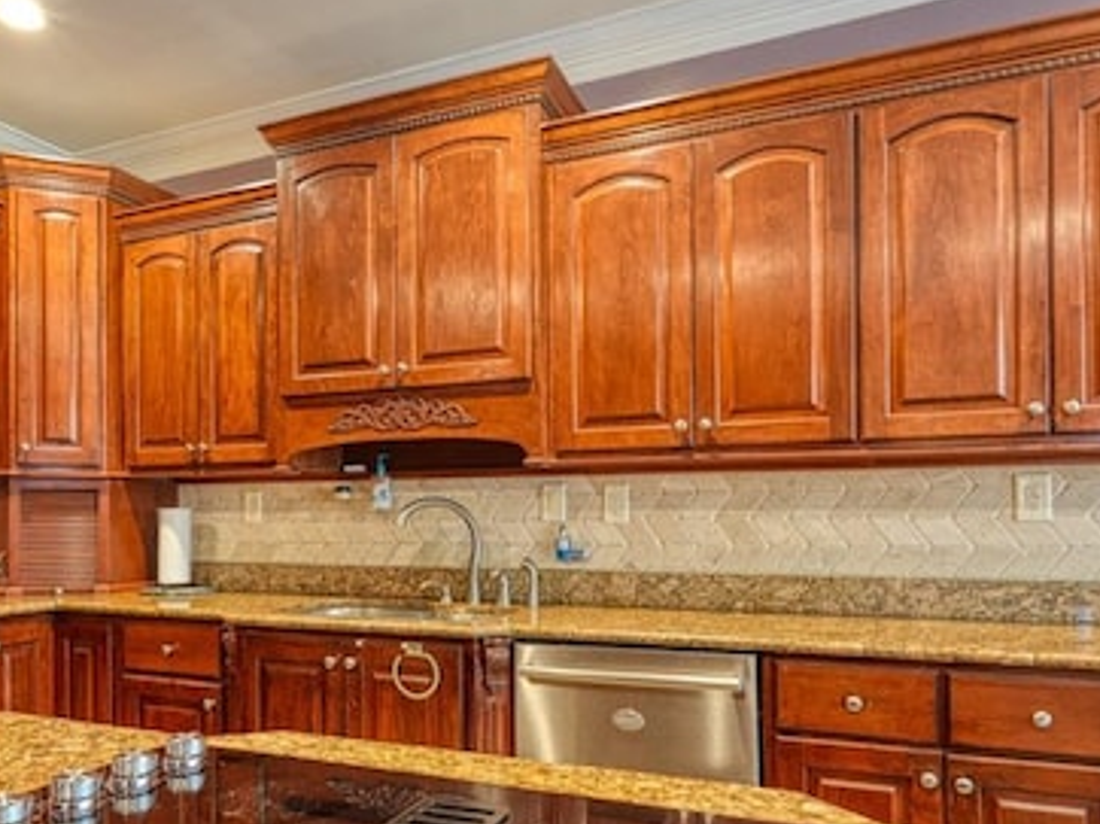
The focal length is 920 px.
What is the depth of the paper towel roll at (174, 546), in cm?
365.6
